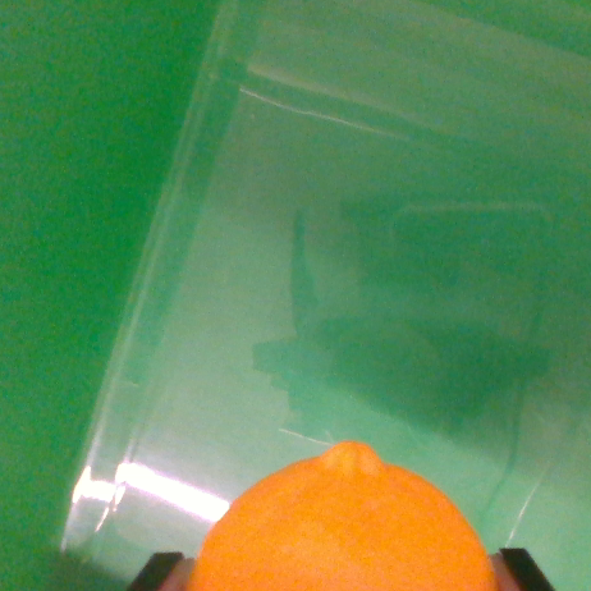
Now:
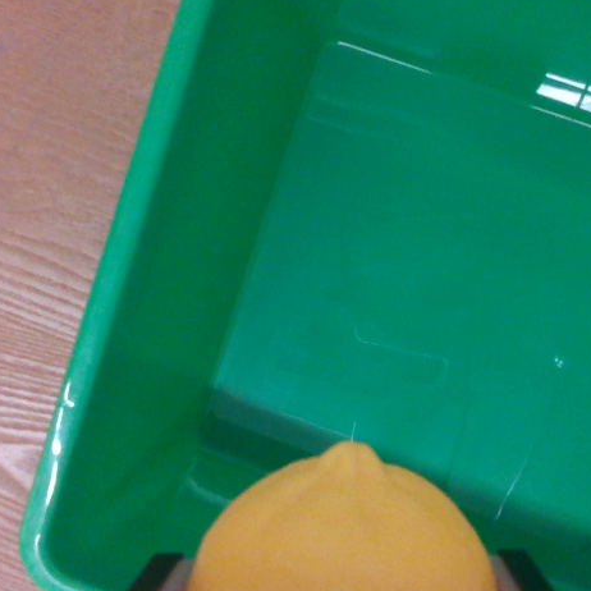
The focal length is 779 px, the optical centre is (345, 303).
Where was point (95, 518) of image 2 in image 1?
out of view
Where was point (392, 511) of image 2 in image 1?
moved
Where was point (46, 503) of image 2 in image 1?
out of view
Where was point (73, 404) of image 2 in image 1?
out of view
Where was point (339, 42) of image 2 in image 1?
out of view
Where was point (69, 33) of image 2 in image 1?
out of view
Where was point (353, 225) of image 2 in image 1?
[311, 260]
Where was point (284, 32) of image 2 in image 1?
out of view
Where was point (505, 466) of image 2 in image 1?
out of view
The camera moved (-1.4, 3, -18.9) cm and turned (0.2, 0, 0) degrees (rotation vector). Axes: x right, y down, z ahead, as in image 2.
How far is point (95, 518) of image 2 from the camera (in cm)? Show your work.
Match in image 1: out of view, so can't triangulate
Depth by eye ≈ 34.5 cm
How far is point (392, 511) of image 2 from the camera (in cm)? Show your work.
Match in image 1: it moved, so can't triangulate
Depth by eye ≈ 12.0 cm
